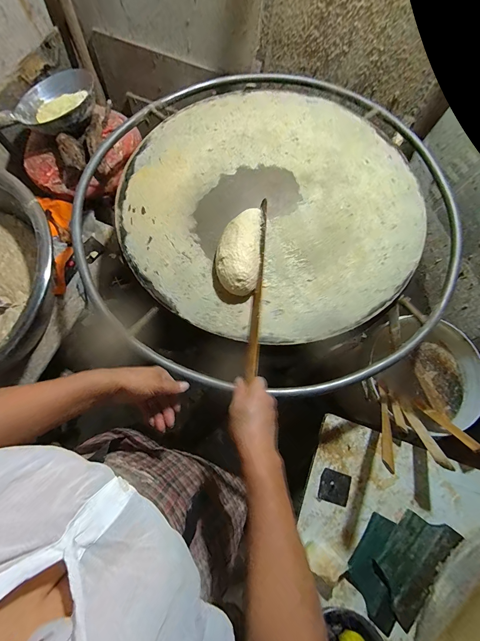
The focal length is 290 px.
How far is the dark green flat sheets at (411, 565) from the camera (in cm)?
57.6
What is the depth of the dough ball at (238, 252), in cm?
54.9
